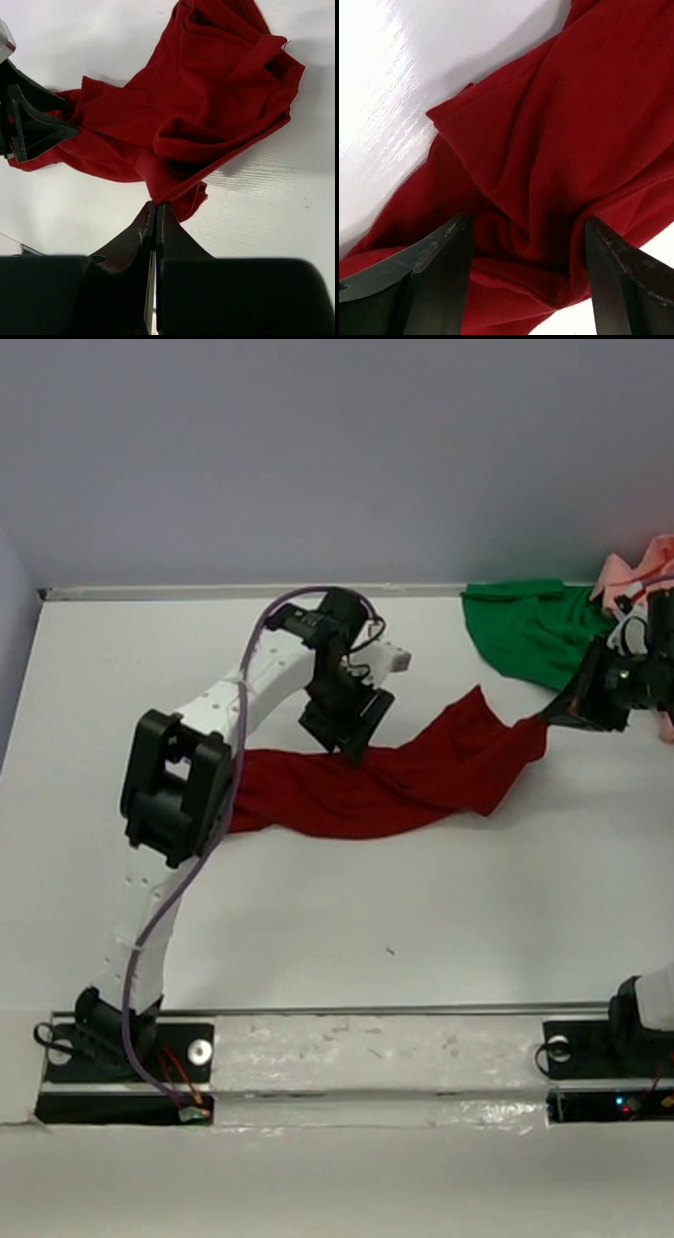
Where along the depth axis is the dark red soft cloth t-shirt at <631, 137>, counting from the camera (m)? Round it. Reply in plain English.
About 0.13 m from the camera.
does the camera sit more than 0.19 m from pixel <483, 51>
no
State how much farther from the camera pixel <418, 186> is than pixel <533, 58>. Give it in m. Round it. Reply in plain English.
About 0.04 m further away.
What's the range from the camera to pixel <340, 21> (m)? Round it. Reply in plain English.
The depth is 0.14 m.
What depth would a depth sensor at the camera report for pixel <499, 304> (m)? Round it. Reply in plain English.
That's 0.16 m.
